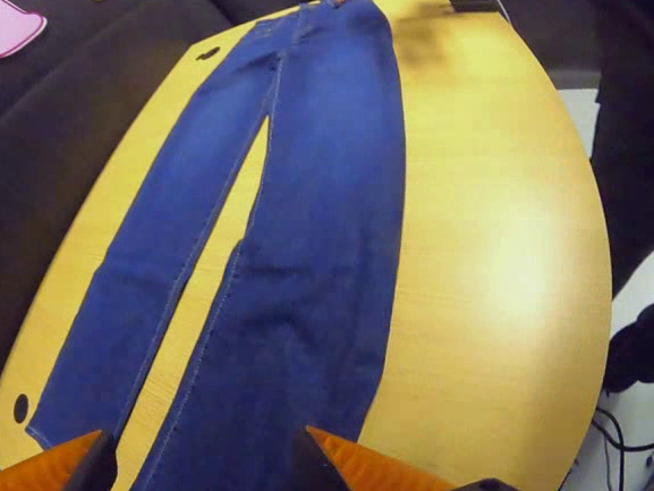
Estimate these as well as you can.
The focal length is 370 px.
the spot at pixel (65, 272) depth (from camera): 43 centimetres
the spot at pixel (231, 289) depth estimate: 30 centimetres
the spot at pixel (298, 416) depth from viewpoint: 22 centimetres
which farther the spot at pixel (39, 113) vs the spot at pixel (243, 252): The spot at pixel (39, 113)
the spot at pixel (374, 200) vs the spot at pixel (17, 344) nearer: The spot at pixel (374, 200)
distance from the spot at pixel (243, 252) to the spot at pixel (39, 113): 45 centimetres
